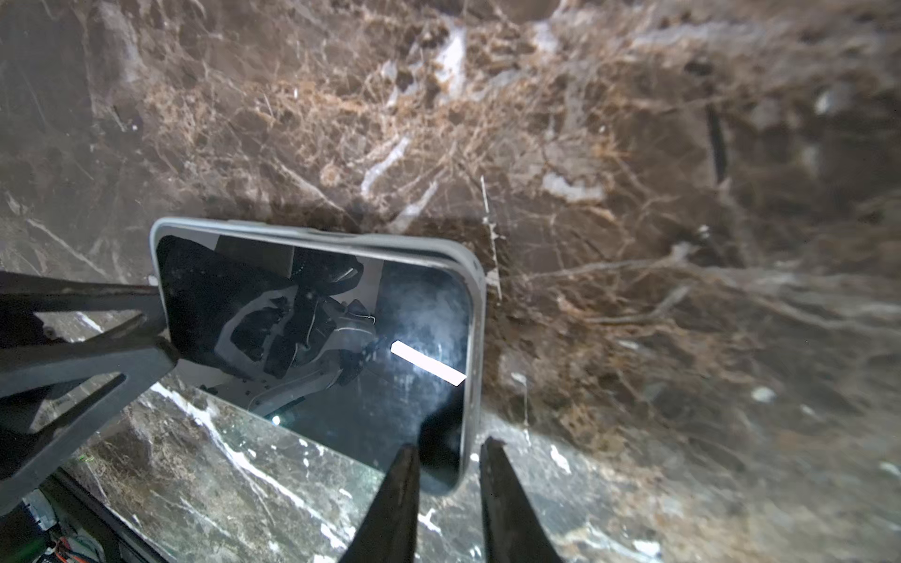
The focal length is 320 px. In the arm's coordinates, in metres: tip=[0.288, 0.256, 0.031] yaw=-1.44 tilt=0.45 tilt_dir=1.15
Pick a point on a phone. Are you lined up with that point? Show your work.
Phone: pixel (326, 329)
Spot straight below the gripper: (452, 449)
Error right in the picture ≈ -0.044 m
Error up in the picture ≈ 0.032 m
Picture right, in the arm's axes = (cos(yaw), sin(yaw)) = (cos(-1.44), sin(-1.44)) = (0.130, -0.991)
Picture up, in the arm's axes = (-sin(yaw), cos(yaw)) = (0.991, 0.130)
Move = error right · picture right + error up · picture up = -0.044 · (0.130, -0.991) + 0.032 · (0.991, 0.130) = (0.026, 0.048) m
Target = tip + move = (0.288, 0.256) + (0.026, 0.048) = (0.314, 0.304) m
Length of the move = √(0.026² + 0.048²) = 0.055 m
Lined up (within 0.02 m)? 0.055 ≥ 0.02, so no
